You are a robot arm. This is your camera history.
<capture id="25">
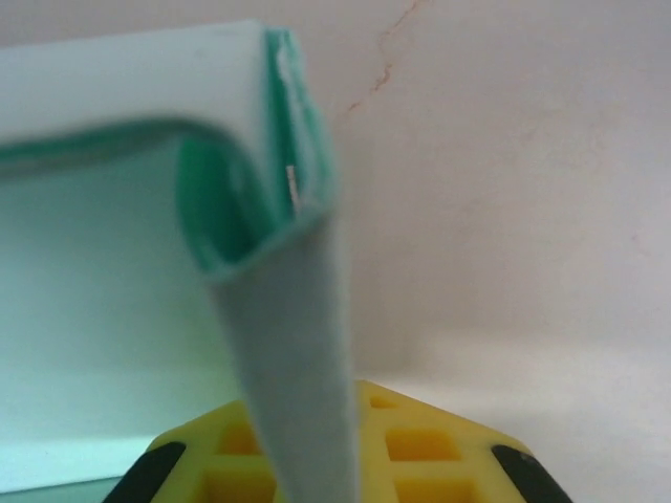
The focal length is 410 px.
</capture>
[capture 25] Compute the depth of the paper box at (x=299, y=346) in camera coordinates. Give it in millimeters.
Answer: 94 mm
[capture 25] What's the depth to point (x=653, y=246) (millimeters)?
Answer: 104 mm
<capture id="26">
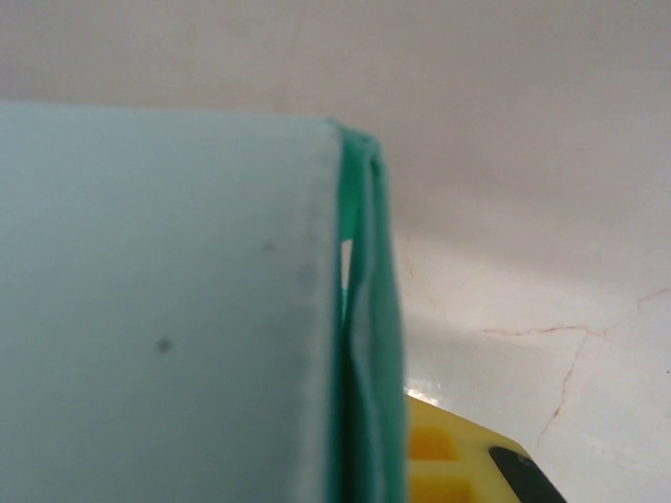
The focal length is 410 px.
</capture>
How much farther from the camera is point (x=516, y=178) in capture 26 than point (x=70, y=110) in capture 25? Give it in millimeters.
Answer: 52 mm
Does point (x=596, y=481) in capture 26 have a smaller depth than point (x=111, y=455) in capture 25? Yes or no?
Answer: no
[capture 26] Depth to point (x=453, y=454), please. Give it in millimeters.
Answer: 61 mm
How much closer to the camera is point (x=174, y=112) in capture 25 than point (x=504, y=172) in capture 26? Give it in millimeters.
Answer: 51 mm
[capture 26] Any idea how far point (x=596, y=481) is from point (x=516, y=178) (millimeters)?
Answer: 125 mm
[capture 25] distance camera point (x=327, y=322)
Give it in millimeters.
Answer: 100 mm
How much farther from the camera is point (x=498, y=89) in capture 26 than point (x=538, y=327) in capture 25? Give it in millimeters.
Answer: 26 mm
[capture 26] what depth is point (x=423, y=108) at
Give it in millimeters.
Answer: 135 mm
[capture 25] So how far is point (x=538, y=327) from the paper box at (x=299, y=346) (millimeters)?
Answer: 62 mm
